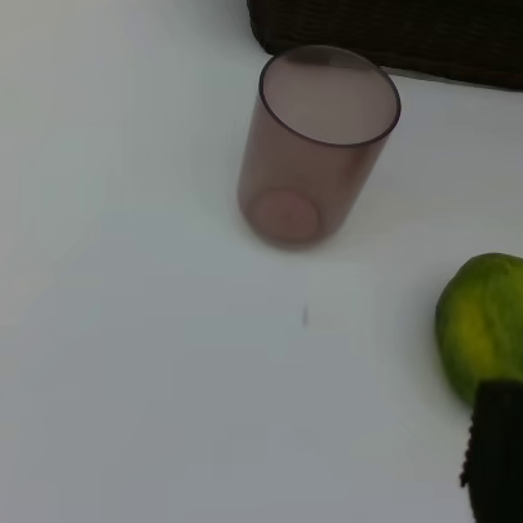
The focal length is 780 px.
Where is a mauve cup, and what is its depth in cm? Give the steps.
Pixel: (327, 110)
Edge pixels: (299, 246), (339, 50)
Size in the image = sqrt((339 - 299)**2 + (246 - 50)**2) = 200 px
Physical size ~ 10.6 cm
Distance from the camera = focal length * physical size / size in the image = 780 * 10.6 / 200 = 41.3 cm
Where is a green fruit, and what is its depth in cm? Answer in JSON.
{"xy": [504, 315], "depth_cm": 36.2}
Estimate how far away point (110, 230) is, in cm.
43.1
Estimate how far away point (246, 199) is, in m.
0.426
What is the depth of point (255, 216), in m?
0.424
